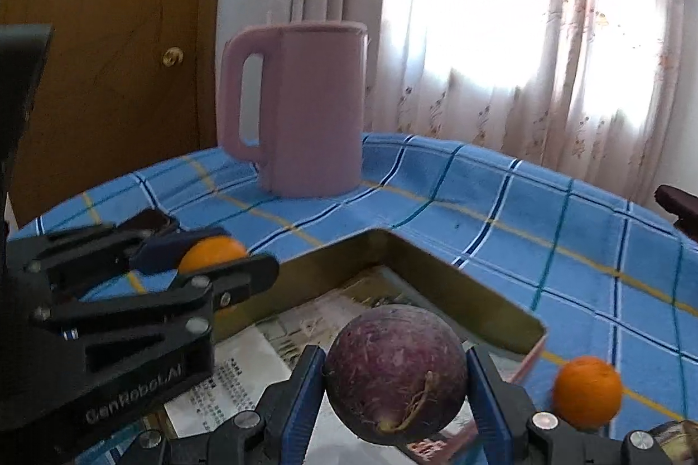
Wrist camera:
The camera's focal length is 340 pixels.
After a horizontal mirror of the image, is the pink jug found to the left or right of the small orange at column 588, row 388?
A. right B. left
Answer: A.
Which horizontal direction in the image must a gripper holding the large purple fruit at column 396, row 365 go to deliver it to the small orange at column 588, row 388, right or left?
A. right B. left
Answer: A.
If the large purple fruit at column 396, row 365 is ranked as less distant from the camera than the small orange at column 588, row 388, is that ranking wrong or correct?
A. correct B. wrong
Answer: A.
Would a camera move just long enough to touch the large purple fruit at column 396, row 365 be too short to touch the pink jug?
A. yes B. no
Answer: A.
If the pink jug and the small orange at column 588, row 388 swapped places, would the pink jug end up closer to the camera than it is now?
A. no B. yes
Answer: B.
